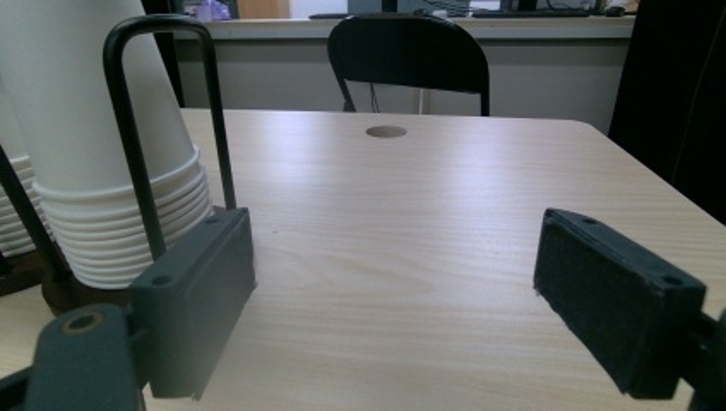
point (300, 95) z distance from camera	160.7 cm.
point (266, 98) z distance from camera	163.3 cm.
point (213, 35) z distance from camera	151.8 cm.
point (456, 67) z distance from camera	87.5 cm.
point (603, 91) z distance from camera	135.4 cm.
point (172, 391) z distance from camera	6.9 cm.
